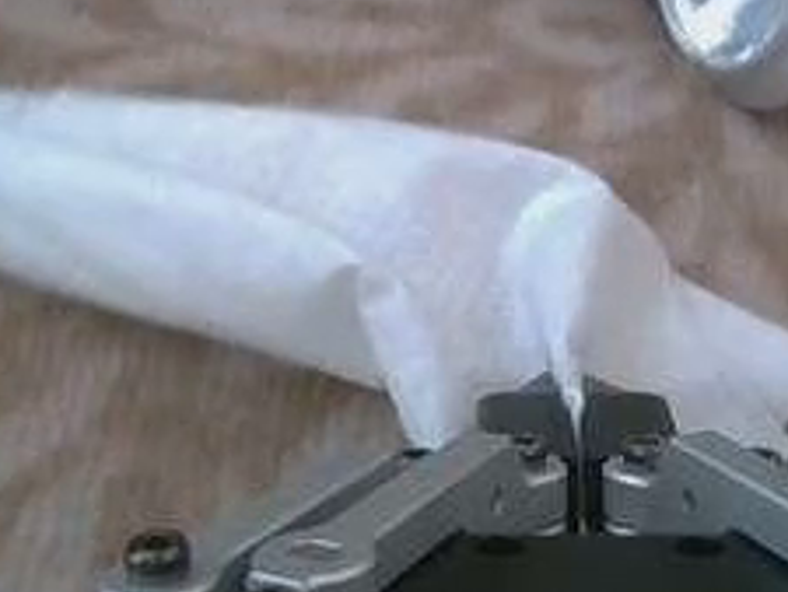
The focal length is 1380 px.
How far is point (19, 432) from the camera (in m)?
0.216
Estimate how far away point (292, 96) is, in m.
0.295
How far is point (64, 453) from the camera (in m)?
0.214
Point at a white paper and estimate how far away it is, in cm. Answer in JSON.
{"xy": [418, 264], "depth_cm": 22.8}
